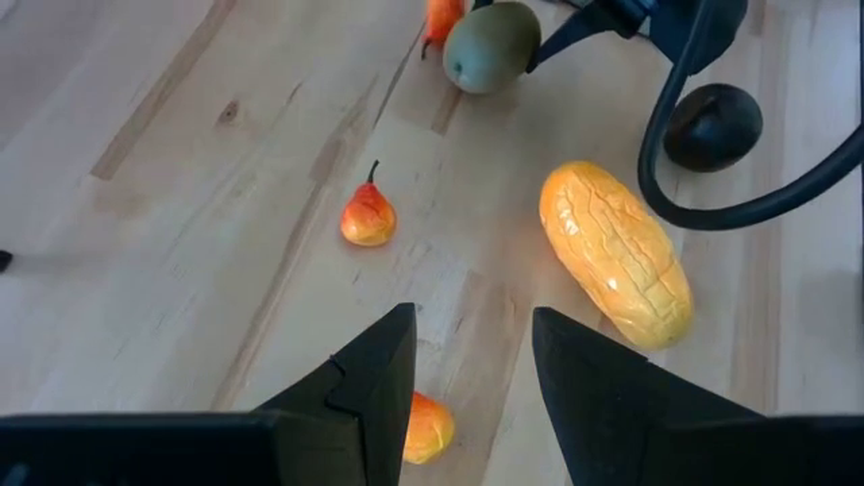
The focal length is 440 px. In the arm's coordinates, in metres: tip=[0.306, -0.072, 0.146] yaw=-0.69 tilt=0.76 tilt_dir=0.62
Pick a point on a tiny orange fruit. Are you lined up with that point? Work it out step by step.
Tiny orange fruit: at (425, 425)
Spot straight below the gripper: (394, 377)
Error right in the image ≈ 0.013 m
Error up in the image ≈ -0.025 m
Image right, in the arm's axes = (cos(yaw), sin(yaw)) = (cos(-0.69), sin(-0.69)) = (0.771, -0.637)
Image up, in the arm's axes = (-sin(yaw), cos(yaw)) = (0.637, 0.771)
Move = error right * image right + error up * image up = 0.013 * (0.771, -0.637) + (-0.025) * (0.637, 0.771) = (-0.006, -0.028) m
Target = tip + move = (0.306, -0.072) + (-0.006, -0.028) = (0.300, -0.100) m
Length of the move = sqrt((-0.006)^2 + (-0.028)^2) = 0.029 m
Lined up (within 0.02 m)? 0.029 >= 0.02, so no
